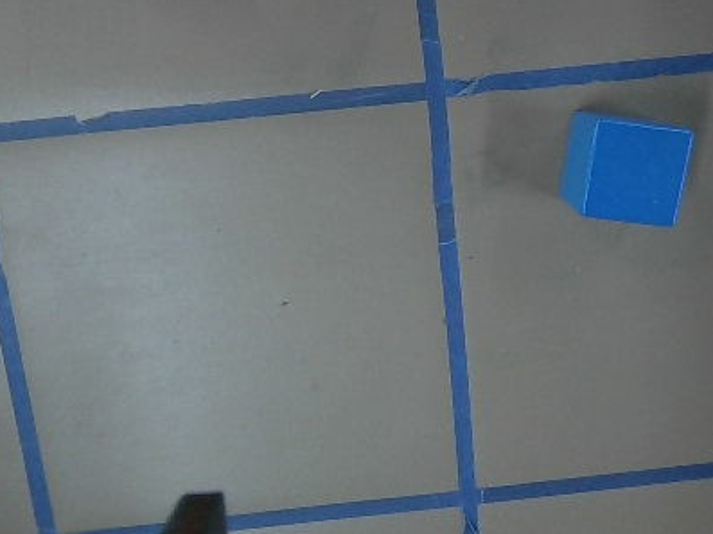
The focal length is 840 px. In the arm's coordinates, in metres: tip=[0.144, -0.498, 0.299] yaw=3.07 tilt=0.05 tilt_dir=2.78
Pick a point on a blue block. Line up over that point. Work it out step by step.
Blue block: pixel (627, 168)
Going straight down, the gripper lands at: (411, 242)
Error right in the picture ≈ 0.104 m
Error up in the picture ≈ 0.043 m
Picture right, in the arm's axes = (cos(yaw), sin(yaw)) = (cos(3.07), sin(3.07)) = (-0.997, 0.072)
Picture up, in the arm's axes = (-sin(yaw), cos(yaw)) = (-0.072, -0.997)
Move = error right × picture right + error up × picture up = 0.104 × (-0.997, 0.072) + 0.043 × (-0.072, -0.997) = (-0.107, -0.035) m
Goal = tip + move = (0.144, -0.498) + (-0.107, -0.035) = (0.037, -0.533) m
Length of the move = √((-0.107)² + (-0.035)²) = 0.113 m
Lined up before the move (within 0.02 m)? 0.113 ≥ 0.02, so no
